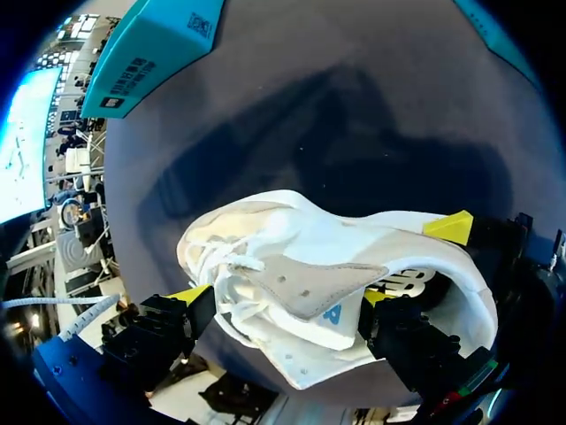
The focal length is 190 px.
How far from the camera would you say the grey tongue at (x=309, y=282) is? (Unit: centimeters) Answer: The grey tongue at (x=309, y=282) sits about 7.7 cm away.
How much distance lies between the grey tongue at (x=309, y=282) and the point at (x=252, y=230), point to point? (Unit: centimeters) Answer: About 5.7 cm.
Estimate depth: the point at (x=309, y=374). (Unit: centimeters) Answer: That's 8.2 cm.
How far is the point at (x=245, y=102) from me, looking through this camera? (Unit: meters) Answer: Roughly 0.178 m.
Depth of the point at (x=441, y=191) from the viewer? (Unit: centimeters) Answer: Looks like 12.2 cm.
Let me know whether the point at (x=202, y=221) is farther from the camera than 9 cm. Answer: yep
